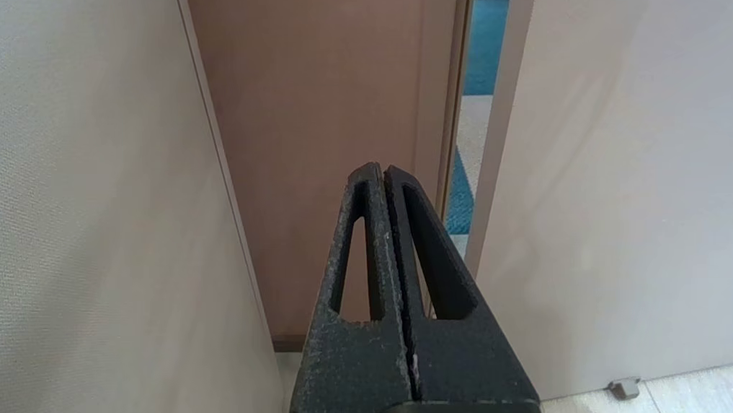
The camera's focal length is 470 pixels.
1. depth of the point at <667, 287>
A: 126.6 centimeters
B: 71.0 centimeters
B
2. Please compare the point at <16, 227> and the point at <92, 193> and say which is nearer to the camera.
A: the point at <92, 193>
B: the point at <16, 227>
B
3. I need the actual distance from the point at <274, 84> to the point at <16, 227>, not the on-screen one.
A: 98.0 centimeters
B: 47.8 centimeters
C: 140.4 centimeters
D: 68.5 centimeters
B
